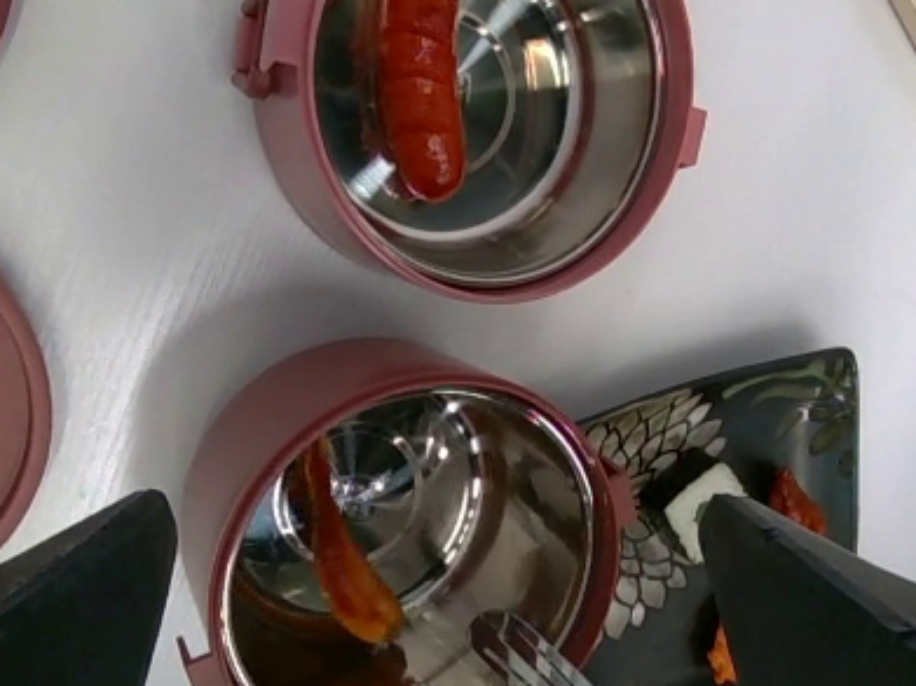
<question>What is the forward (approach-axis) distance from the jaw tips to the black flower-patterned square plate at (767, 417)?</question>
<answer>0.201 m.</answer>
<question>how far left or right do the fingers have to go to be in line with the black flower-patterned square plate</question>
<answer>Right: 0.152 m.</answer>
